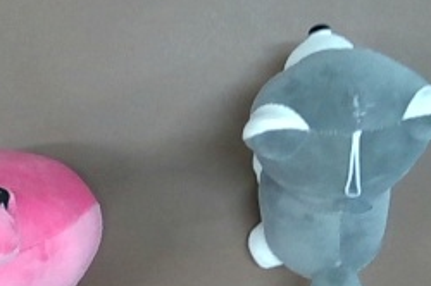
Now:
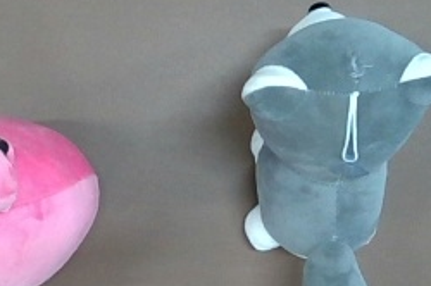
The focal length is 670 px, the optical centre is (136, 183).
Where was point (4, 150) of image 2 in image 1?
[5, 202]
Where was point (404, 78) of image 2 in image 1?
[407, 115]
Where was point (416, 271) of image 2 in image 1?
[420, 281]
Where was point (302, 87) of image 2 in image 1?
[304, 127]
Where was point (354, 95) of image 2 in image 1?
[356, 134]
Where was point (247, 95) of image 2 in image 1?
[248, 138]
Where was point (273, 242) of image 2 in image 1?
[276, 260]
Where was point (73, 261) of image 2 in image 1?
[79, 282]
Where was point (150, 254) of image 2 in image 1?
[155, 272]
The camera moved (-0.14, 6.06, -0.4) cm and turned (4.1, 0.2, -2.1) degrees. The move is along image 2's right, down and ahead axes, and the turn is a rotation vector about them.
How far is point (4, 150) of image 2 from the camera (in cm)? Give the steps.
Match in image 1: (5, 202)
Lens distortion: small
Without the rotation = (5, 202) rotated by (-4.1, -0.2, 2.1) degrees = (1, 245)
Shift in y = 245 − 150 = 95 px
Pixels from centre = 245 − 183 = 62 px
Depth = (focal length × move down − pixels from centre × move ahead) / shift = (670 × 6.06 − 62 × (-0.4)) / 95 = (4060.2 − (-24.8)) / 95 = 4085 / 95 = 43.0 cm
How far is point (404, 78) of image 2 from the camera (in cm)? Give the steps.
Match in image 1: (407, 115)
Lens distortion: small
Without the rotation = (407, 115) rotated by (-4.1, -0.2, 2.1) degrees = (405, 173)
Shift in y = 173 − 78 = 95 px
Pixels from centre = 173 − 183 = -10 px
Depth = (focal length × move down − pixels from centre × move ahead) / shift = (670 × 6.06 − (-10) × (-0.4)) / 95 = (4060.2 − 4) / 95 = 4056.2 / 95 = 42.7 cm
